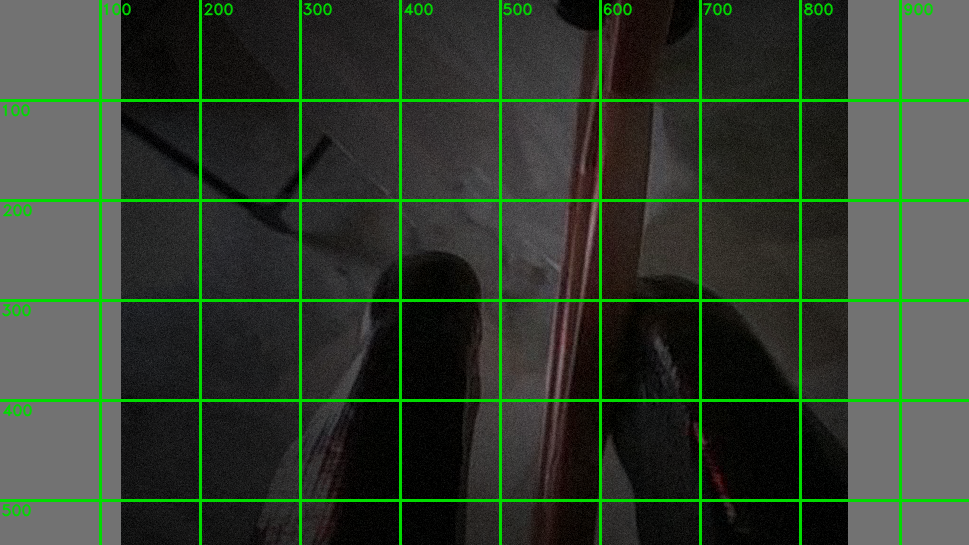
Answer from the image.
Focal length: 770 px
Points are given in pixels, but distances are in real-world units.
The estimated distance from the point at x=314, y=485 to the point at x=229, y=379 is 1098 millimeters.
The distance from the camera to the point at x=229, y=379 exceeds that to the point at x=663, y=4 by 1009 millimeters.
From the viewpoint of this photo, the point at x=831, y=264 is 836 millimeters away.
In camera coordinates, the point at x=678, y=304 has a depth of 79 millimeters.
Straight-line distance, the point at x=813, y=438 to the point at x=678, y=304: 20 millimeters.
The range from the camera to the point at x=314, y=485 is 62 millimeters.
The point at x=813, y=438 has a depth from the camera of 65 millimeters.
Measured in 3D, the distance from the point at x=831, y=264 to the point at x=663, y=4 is 833 millimeters.
